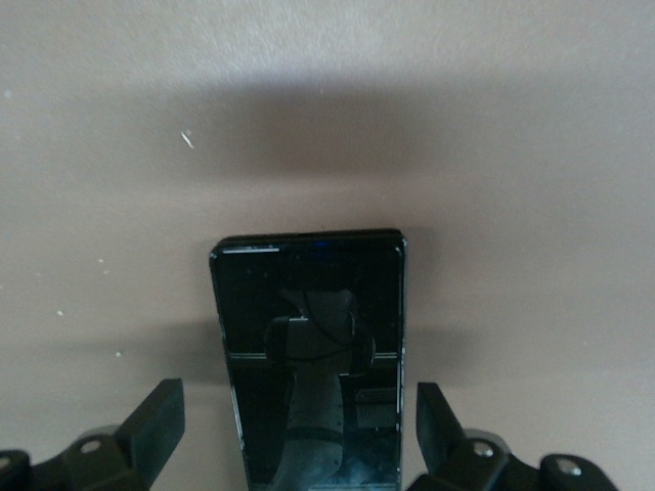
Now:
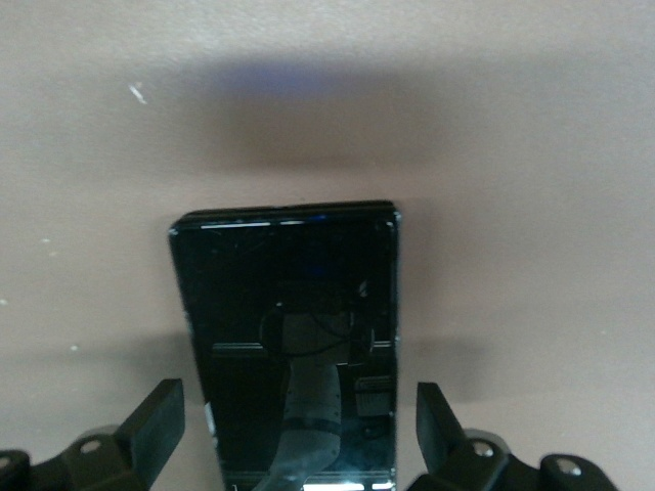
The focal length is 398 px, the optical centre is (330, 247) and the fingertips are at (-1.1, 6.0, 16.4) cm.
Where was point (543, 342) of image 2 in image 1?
[536, 330]
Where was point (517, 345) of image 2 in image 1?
[511, 332]
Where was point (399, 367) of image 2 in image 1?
[403, 371]
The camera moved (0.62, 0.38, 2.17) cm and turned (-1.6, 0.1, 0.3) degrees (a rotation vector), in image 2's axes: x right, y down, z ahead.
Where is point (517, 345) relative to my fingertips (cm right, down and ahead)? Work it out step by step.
In image 1: (511, 332)
Lens distortion: too large to triangulate
Depth by eye ≈ 15.2 cm
Right of the camera = (x − centre x) × depth ÷ focal length = (517 − 330) × 15.2 ÷ 398 = 7.1 cm
Down from the camera = (y − centre y) × depth ÷ focal length = (345 − 247) × 15.2 ÷ 398 = 3.7 cm
From the fingertips = (right, down, depth) − fingertips = (7.1, 3.7, 15.2) − (-1.1, 6.0, 16.4) = (8.2, -2.3, -1.2) cm
Between the fingers? no
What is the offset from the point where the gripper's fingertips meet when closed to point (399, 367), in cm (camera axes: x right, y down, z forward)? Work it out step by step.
In image 1: (403, 371)
Lens distortion: small
With the camera's turn undone = (403, 371) rotated by (1.6, -0.1, -0.3) degrees = (402, 358)
Parallax in y = 358 − 367 = -9 px, too small to triangulate
Depth by eye ≈ 15.4 cm
Right of the camera = (x − centre x) × depth ÷ focal length = (399 − 330) × 15.4 ÷ 398 = 2.7 cm
Down from the camera = (y − centre y) × depth ÷ focal length = (367 − 247) × 15.4 ÷ 398 = 4.6 cm
From the fingertips = (right, down, depth) − fingertips = (2.7, 4.6, 15.4) − (-1.1, 6.0, 16.4) = (3.8, -1.4, -1.0) cm
Between the fingers? maybe
